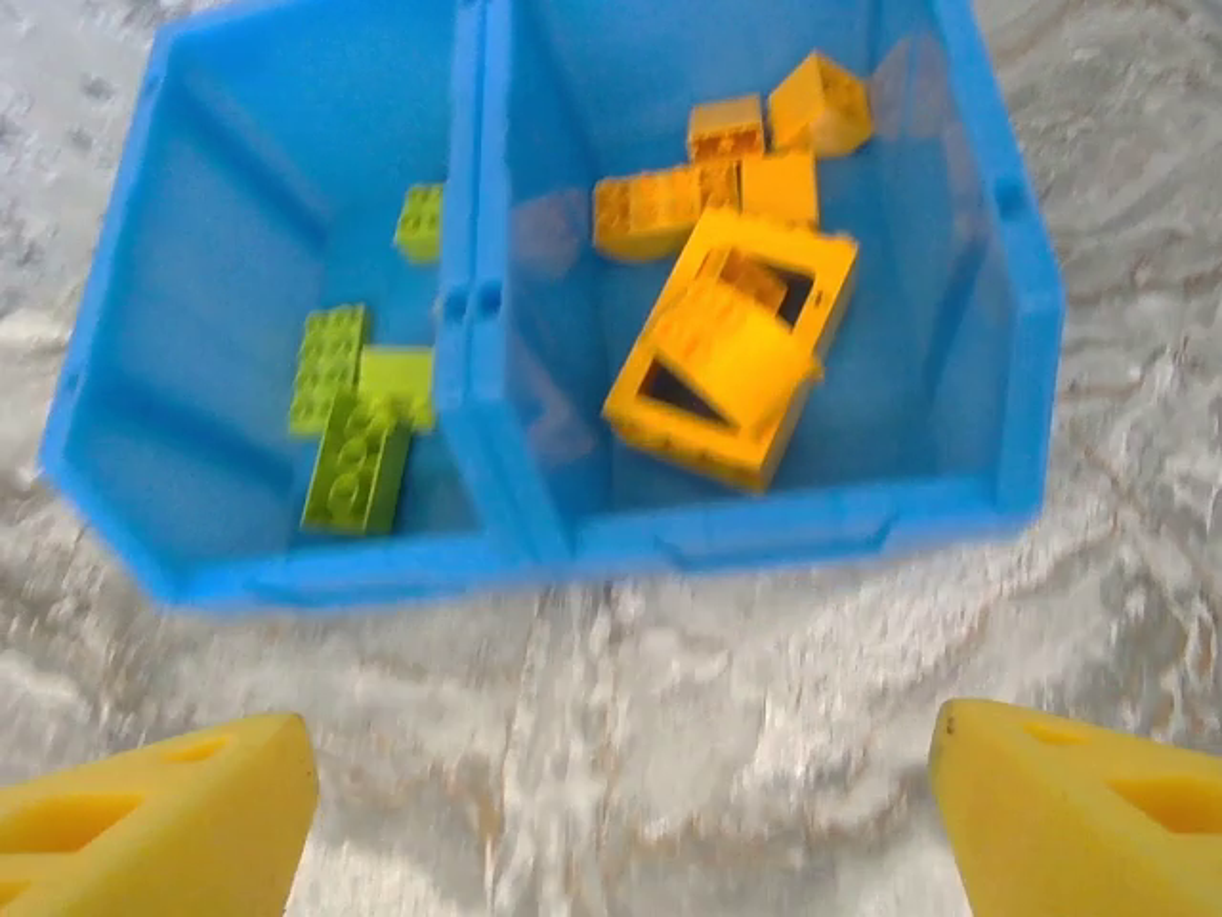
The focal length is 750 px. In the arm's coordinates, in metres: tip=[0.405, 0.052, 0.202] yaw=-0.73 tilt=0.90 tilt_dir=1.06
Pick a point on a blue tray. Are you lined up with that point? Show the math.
Blue tray: pixel (501, 287)
Where the gripper would land if it went straight down: (769, 774)
Error right in the picture ≈ -0.053 m
Error up in the picture ≈ 0.131 m
Picture right, in the arm's axes = (cos(yaw), sin(yaw)) = (cos(-0.73), sin(-0.73)) = (0.745, -0.667)
Picture up, in the arm's axes = (-sin(yaw), cos(yaw)) = (0.667, 0.745)
Move = error right × picture right + error up × picture up = -0.053 × (0.745, -0.667) + 0.131 × (0.667, 0.745) = (0.048, 0.133) m
Target = tip + move = (0.405, 0.052) + (0.048, 0.133) = (0.453, 0.185) m
Distance to move = √(0.048² + 0.133²) = 0.141 m
Lined up (within 0.02 m)? 0.141 ≥ 0.02, so no
